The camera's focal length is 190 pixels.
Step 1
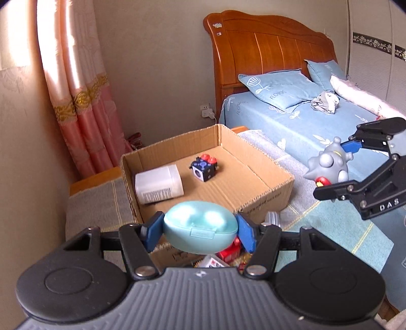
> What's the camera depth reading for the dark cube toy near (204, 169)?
37.5 centimetres
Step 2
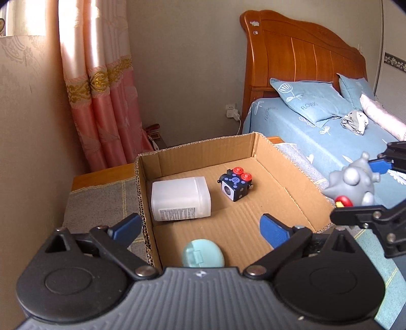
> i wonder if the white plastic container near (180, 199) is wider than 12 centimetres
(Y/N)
N
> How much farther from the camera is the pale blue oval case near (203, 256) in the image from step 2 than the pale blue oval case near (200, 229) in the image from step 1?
8.8 centimetres
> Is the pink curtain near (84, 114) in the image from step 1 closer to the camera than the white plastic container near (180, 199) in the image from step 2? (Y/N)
N
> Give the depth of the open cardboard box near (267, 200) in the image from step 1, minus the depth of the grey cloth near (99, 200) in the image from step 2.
-5.2 centimetres
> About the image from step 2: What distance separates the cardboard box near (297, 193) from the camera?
29.5 centimetres
